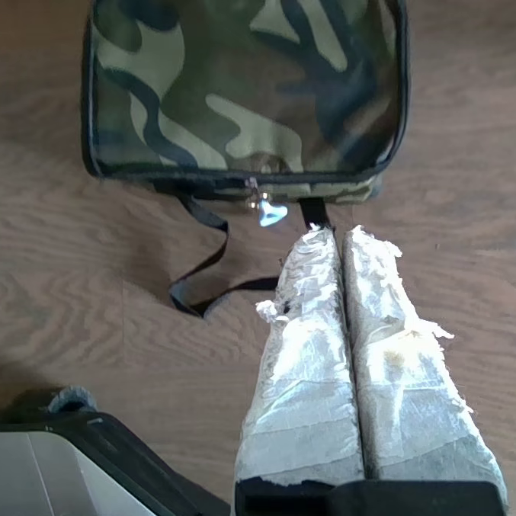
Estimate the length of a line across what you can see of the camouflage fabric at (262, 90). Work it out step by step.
True size ≈ 30.2 cm
Edge pixels: (85, 90), (400, 90)
Size in the image = 400 − 85 = 315 px
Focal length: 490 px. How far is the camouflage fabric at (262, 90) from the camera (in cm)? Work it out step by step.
Depth = focal length × true size ÷ size in the image = 490 × 30.2 ÷ 315 = 47.0 cm
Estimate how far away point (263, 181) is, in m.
0.474
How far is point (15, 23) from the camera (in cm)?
68.1
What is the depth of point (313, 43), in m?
0.474
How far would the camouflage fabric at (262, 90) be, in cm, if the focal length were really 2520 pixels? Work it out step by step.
Depth = focal length × true size ÷ size in the image = 2520 × 30.2 ÷ 315 = 241.6 cm
